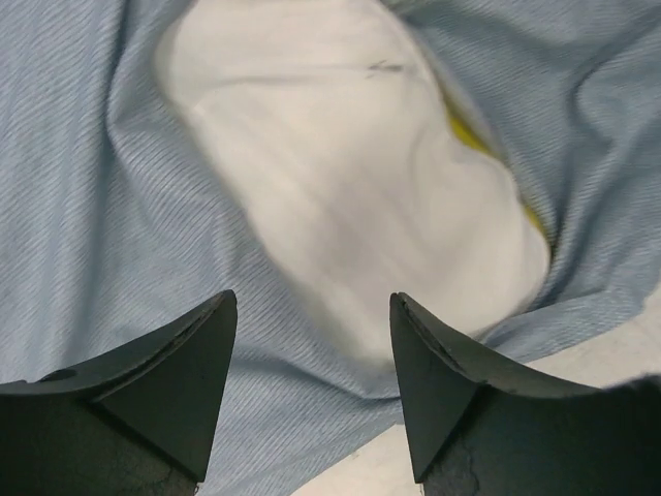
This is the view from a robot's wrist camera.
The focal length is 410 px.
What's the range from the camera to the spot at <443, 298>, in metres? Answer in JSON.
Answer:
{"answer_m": 0.238}
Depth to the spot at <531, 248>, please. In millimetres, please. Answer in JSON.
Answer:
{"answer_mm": 230}
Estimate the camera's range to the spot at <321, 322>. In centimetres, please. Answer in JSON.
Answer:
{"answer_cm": 24.3}
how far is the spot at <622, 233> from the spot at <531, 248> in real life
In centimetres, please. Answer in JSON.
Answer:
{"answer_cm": 6.0}
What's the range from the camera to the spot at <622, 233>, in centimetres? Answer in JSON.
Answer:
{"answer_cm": 23.8}
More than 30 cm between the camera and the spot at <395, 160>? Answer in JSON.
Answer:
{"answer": false}
